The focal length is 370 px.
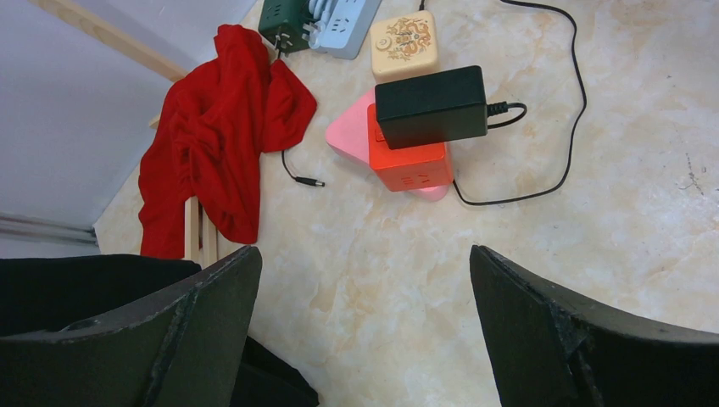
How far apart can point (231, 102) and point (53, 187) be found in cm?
42.4

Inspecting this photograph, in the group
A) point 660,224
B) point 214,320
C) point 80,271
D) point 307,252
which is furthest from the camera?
point 307,252

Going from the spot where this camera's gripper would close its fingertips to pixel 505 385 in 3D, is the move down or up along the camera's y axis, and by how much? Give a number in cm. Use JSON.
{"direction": "down", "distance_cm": 3.6}

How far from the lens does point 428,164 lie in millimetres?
278

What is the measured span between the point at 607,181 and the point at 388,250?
197 millimetres

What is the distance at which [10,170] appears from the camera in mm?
583

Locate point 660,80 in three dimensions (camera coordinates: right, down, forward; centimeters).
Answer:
(23.2, -9.7, 28.4)

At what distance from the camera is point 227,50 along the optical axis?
0.494 meters

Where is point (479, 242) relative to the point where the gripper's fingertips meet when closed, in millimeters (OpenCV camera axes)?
(101, 16, 176)

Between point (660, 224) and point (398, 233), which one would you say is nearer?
point (660, 224)

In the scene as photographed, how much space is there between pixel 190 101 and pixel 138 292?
0.343 meters

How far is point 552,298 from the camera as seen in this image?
3.49 inches

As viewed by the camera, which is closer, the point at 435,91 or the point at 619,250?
the point at 435,91

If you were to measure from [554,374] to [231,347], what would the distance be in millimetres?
91

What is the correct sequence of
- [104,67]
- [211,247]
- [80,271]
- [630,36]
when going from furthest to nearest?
[104,67]
[211,247]
[630,36]
[80,271]

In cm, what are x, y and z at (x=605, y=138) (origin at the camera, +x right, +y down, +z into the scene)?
(19.4, -5.3, 29.4)

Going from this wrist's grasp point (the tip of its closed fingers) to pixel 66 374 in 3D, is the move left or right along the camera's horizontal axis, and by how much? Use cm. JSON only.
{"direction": "left", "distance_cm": 4.4}

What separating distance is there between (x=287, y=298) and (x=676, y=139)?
386 mm

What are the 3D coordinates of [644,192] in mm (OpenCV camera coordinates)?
(210, -8, 272)

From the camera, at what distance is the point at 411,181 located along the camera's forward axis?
0.309m

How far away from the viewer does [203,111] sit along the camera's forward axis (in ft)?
1.647

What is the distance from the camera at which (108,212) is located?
68.1cm

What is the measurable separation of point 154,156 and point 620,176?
2.017 ft

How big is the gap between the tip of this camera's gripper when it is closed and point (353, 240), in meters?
0.244

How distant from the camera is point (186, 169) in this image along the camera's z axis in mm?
483

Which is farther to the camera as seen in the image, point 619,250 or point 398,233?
point 398,233

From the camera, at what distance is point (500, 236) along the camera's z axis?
31.7 cm
